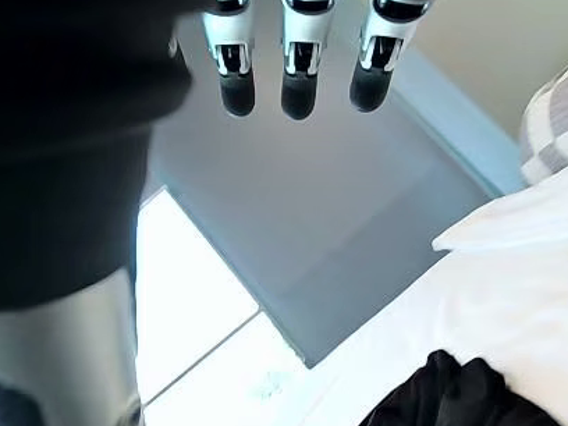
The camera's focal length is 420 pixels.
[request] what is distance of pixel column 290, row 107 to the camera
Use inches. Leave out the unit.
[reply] 7.6
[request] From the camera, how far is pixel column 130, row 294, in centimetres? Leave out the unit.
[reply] 6.5
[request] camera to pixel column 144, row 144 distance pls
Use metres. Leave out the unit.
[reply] 0.058
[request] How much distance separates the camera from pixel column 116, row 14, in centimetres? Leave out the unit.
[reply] 4.8
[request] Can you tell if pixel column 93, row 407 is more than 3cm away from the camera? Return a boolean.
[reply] true
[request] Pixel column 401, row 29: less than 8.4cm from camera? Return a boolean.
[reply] false
